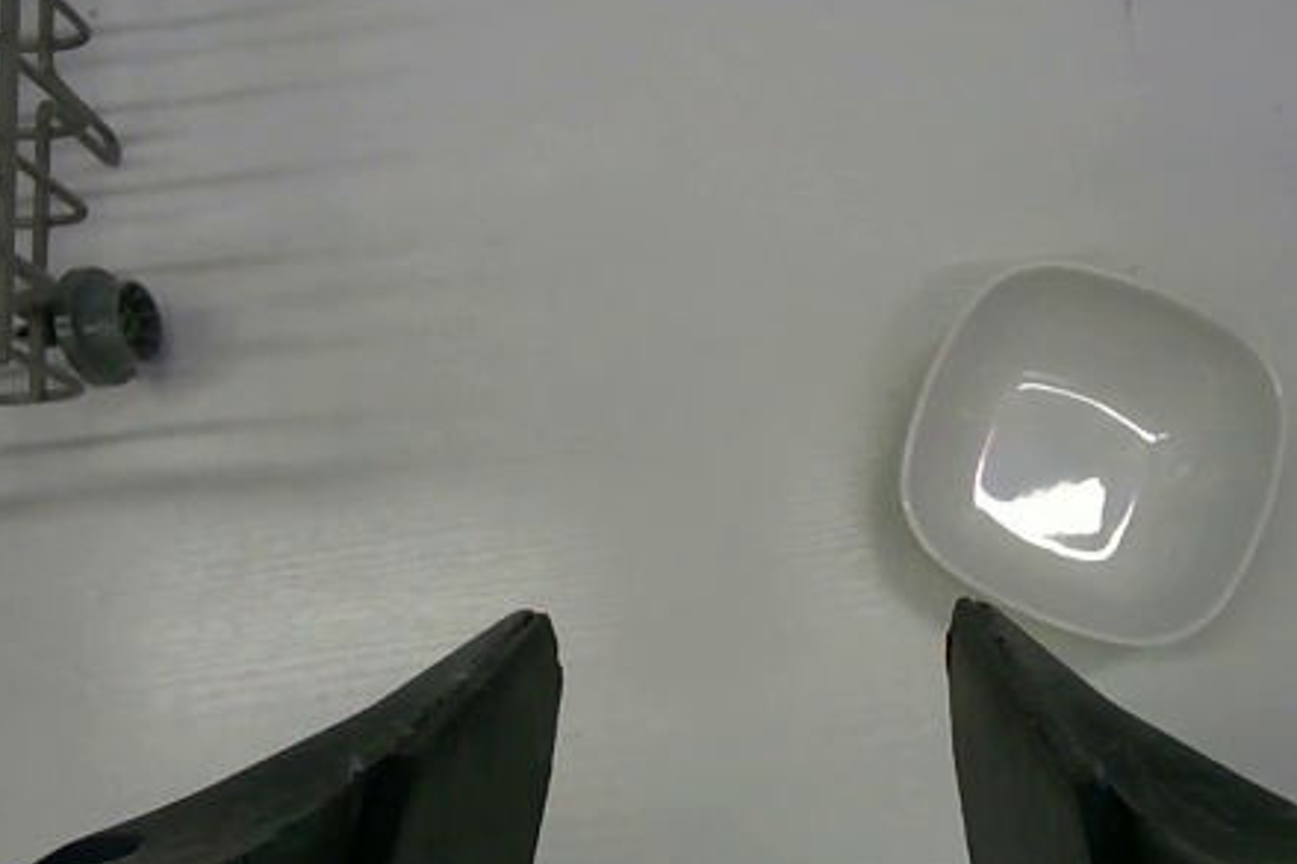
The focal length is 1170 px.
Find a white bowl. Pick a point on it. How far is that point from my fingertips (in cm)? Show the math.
Where the fingertips would meet: pixel (751, 637), depth: about 14.9 cm
White bowl: pixel (1098, 432), depth: about 37.5 cm
Forward = object depth - fingertip depth = 37.5 - 14.9 = 22.6 cm
Right of the fingertips: about 10.3 cm
Down from the fingertips: about -3.7 cm
Total distance = sqrt(forward^2 + right^2 + down^2) = sqrt(22.6^2 + 10.3^2 + (-3.7)^2) = 25.1 cm
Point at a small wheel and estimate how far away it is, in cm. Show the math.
Position in the image: (110, 328)
Edge pixels: (106, 272), (106, 384)
Size in pixels = 384 - 272 = 112 px
Real size: about 3.3 cm
Depth = focal length * real size / size in pixels = 1170 * 3.3 / 112 = 34.5 cm
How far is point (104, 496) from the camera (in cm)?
36.6
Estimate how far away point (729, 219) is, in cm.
38.6
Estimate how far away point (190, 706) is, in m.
0.356
